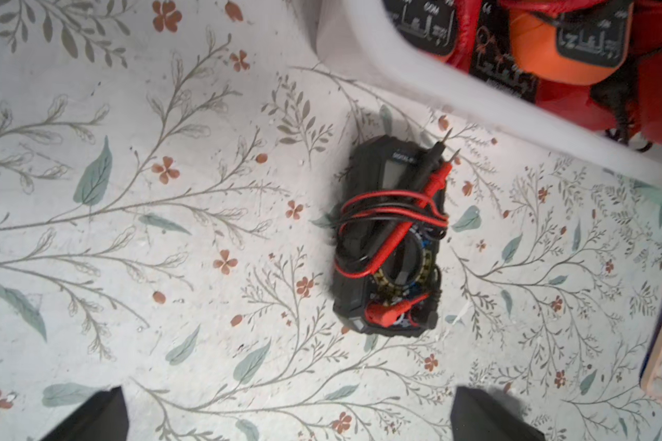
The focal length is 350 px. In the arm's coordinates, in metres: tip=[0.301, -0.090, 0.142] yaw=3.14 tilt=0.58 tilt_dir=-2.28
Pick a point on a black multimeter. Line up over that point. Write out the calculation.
Black multimeter: at (386, 159)
Going straight down, the gripper lands at: (201, 291)
Error right in the image ≈ 0.112 m
Error up in the image ≈ 0.075 m
Image right, in the arm's axes = (cos(yaw), sin(yaw)) = (cos(3.14), sin(3.14)) = (-1.000, 0.002)
Image up, in the arm's axes = (-sin(yaw), cos(yaw)) = (-0.002, -1.000)
Move = error right · image right + error up · image up = 0.112 · (-1.000, 0.002) + 0.075 · (-0.002, -1.000) = (-0.112, -0.075) m
Target = tip + move = (0.301, -0.090) + (-0.112, -0.075) = (0.189, -0.165) m
Length of the move = √((-0.112)² + (-0.075)²) = 0.135 m
Lined up already (within 0.02 m)? 0.135 ≥ 0.02, so no
